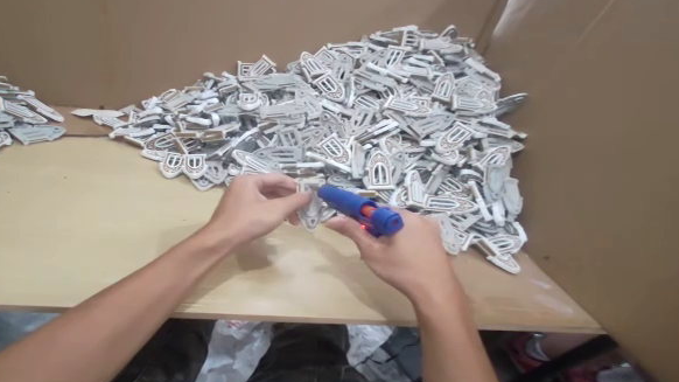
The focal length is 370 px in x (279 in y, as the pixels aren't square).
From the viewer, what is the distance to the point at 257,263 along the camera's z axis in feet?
1.32

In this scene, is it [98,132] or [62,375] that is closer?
[62,375]

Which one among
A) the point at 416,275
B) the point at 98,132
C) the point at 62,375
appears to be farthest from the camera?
the point at 98,132

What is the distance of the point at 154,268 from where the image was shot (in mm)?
278

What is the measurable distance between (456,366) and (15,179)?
0.56m

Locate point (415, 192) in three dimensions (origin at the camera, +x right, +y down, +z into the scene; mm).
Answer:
(109, 6, 578)

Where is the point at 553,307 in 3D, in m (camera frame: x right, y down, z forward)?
(0.257, 0.190, 0.484)

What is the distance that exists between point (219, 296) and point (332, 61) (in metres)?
0.58

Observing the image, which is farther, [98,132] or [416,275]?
[98,132]

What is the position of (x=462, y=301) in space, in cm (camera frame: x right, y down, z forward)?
(10.2, 12.3, 32.1)

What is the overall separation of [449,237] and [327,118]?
1.009 feet

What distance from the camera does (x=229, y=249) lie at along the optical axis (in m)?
0.32

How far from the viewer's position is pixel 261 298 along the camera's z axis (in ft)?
1.16

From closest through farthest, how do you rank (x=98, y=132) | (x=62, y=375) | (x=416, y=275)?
1. (x=62, y=375)
2. (x=416, y=275)
3. (x=98, y=132)

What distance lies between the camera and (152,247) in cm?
37.4

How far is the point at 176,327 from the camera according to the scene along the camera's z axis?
422 millimetres

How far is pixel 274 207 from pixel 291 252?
4.87 inches

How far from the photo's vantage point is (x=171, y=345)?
1.305ft

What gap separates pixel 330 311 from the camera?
1.202 ft

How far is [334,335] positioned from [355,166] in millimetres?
385

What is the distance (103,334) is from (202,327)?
25.8 centimetres

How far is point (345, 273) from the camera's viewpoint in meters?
0.43
